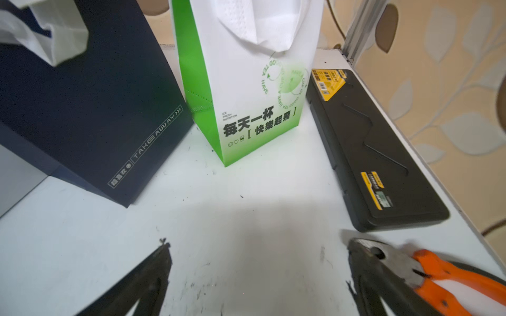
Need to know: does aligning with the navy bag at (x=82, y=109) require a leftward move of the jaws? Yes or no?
yes
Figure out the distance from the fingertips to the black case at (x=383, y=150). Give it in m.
The fingertips are 0.197 m from the black case at (x=383, y=150).
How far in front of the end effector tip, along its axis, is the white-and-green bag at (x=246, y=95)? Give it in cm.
10.6 cm forward.
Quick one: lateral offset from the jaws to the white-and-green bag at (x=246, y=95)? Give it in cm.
Roughly 1.1 cm left.
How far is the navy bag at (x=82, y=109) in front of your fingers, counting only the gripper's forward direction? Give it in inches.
2.6 in ahead.
